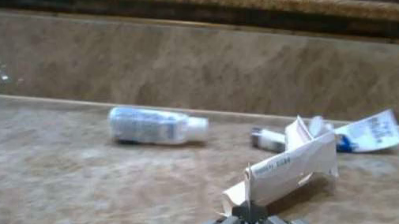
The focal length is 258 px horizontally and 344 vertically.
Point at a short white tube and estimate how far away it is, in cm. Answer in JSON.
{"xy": [156, 125], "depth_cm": 36.1}
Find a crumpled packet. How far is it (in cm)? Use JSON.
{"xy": [289, 162], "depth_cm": 26.3}
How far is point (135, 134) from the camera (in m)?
0.361
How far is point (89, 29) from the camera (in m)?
0.484
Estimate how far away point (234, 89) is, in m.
0.510
